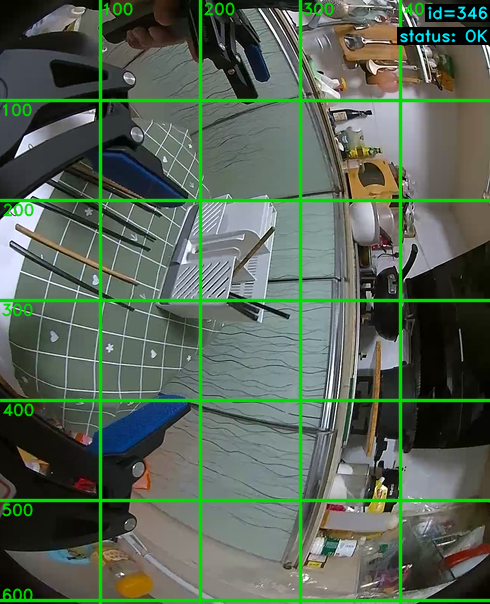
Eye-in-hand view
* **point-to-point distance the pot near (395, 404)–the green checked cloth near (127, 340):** 796 mm
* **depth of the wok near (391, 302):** 763 mm
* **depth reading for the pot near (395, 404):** 608 mm
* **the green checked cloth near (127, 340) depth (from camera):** 354 mm
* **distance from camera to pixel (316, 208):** 871 mm
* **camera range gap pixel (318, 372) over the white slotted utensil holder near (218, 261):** 199 mm
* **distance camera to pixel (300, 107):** 584 mm
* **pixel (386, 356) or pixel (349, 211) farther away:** Pixel (386, 356)
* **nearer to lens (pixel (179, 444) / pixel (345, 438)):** Pixel (345, 438)
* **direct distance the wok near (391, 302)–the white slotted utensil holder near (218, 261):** 712 mm
